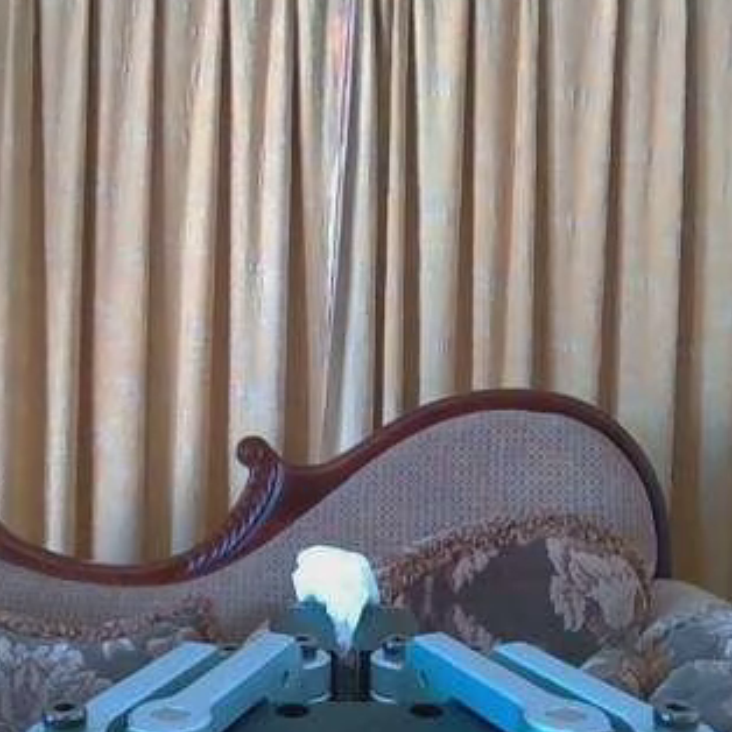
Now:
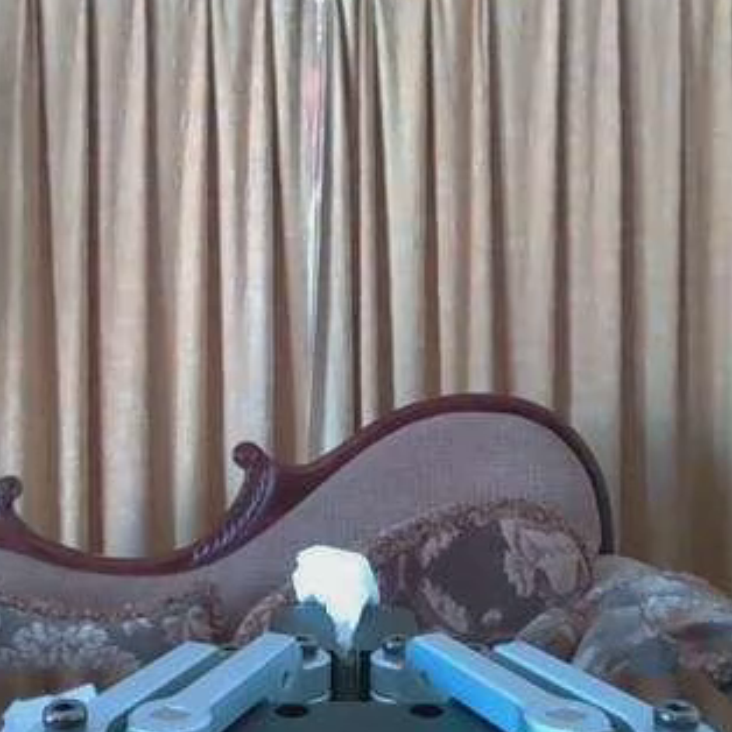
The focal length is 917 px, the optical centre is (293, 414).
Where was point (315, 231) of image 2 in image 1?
[338, 202]
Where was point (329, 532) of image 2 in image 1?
[343, 542]
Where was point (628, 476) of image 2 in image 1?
[680, 485]
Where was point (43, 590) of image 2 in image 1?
[14, 601]
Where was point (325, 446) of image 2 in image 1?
[341, 445]
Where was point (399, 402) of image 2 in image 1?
[426, 397]
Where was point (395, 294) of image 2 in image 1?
[424, 274]
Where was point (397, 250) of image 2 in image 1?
[428, 225]
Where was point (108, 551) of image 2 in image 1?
[96, 556]
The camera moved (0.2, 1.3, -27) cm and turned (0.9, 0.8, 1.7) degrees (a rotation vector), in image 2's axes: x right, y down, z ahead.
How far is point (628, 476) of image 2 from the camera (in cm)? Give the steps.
In image 1: (680, 485)
Lens distortion: small
Corrected for the turn = (680, 485) rotated by (-0.9, -0.8, -1.7) degrees = (668, 488)
Disparity in x = 668 - 628 = 40 px
Pixels from centre = 668 - 293 = 375 px
Depth = (focal length · move right - pixels from centre · move ahead) / disparity = (917 · 0.2 - 375 · (-27)) / 40 = (183.4 - (-10125)) / 40 = 10308.4 / 40 = 257.7 cm
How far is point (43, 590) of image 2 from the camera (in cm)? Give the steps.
In image 1: (14, 601)
Lens distortion: small
Corrected for the turn = (14, 601) rotated by (-0.9, -0.8, -1.7) degrees = (5, 625)
Disparity in x = 5 - 43 = -38 px
Pixels from centre = 5 - 293 = -288 px
Depth = (focal length · move right - pixels from centre · move ahead) / disparity = (917 · 0.2 - (-288) · (-27)) / (-38) = (183.4 - 7776) / (-38) = -7592.6 / (-38) = 199.8 cm
